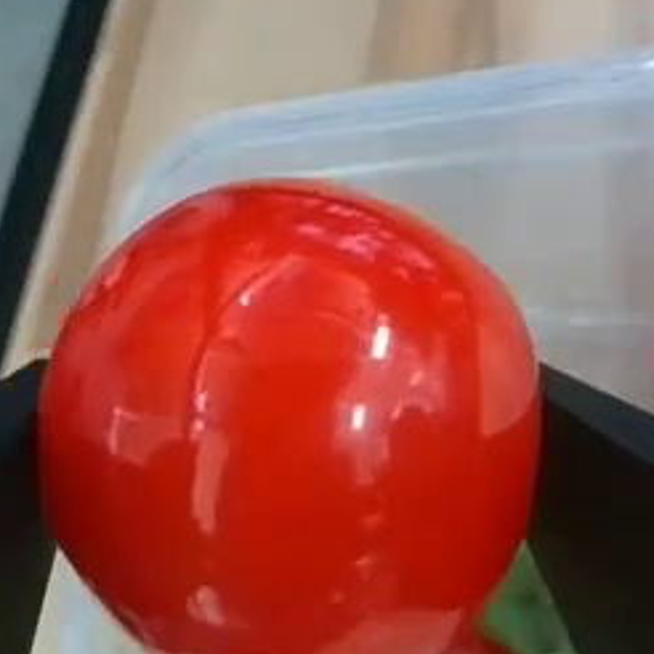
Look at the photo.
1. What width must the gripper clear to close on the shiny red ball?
The breadth of the shiny red ball is about 0.051 m.
